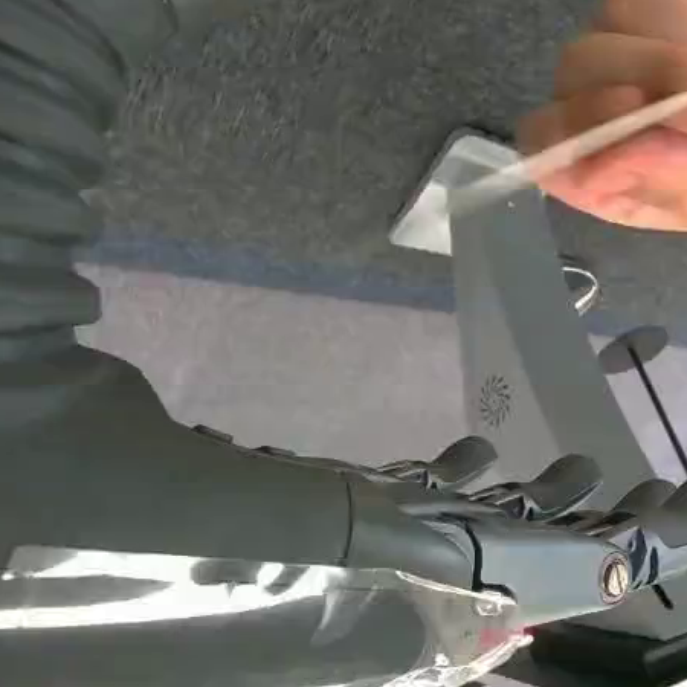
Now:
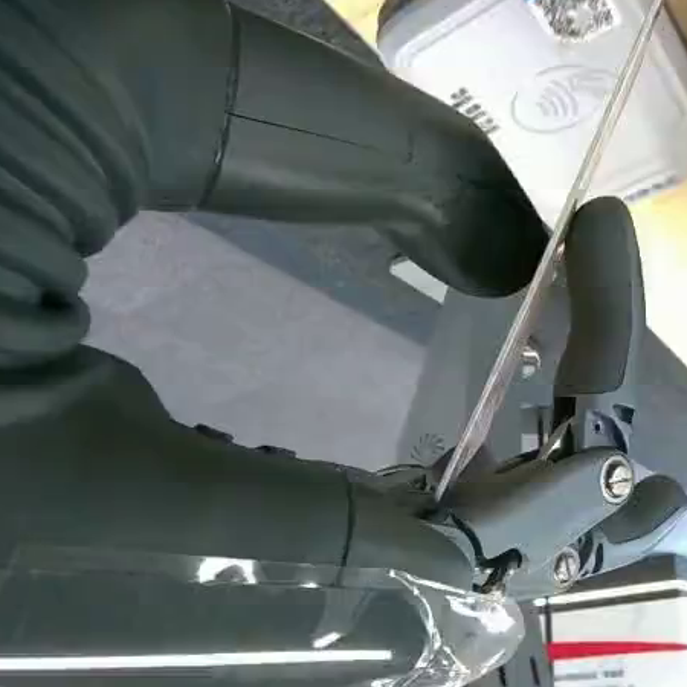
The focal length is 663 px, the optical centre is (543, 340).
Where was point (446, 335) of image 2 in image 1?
[465, 272]
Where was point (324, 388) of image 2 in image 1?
[404, 403]
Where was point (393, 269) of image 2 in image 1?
[393, 239]
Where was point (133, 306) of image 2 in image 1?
[176, 389]
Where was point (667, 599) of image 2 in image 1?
out of view
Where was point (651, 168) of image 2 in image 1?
out of view
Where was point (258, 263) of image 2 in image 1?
[264, 292]
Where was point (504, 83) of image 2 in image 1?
out of view
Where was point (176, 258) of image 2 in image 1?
[186, 322]
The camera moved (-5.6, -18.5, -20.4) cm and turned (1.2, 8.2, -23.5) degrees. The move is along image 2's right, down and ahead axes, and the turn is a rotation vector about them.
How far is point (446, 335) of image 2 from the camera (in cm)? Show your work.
Match in image 1: (465, 272)
Lens distortion: small
Without the rotation = (465, 272) rotated by (-1.2, -8.2, 23.5) degrees = (401, 239)
Shift in y = 239 - 335 = -96 px
Pixels from centre = 239 - 340 = -101 px
Depth = (focal length * move down - pixels from centre * move ahead) / shift = (663 * (-18.5) - (-101) * (-20.4)) / (-96) = (-12265.5 - 2060.4) / (-96) = -14325.9 / (-96) = 149.2 cm
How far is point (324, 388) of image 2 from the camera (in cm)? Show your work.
Match in image 1: (404, 403)
Lens distortion: small
Without the rotation = (404, 403) rotated by (-1.2, -8.2, 23.5) degrees = (286, 336)
Shift in y = 336 - 388 = -52 px
Pixels from centre = 336 - 340 = -4 px
Depth = (focal length * move down - pixels from centre * move ahead) / shift = (663 * (-18.5) - (-4) * (-20.4)) / (-52) = (-12265.5 - 81.6) / (-52) = -12347.1 / (-52) = 237.4 cm
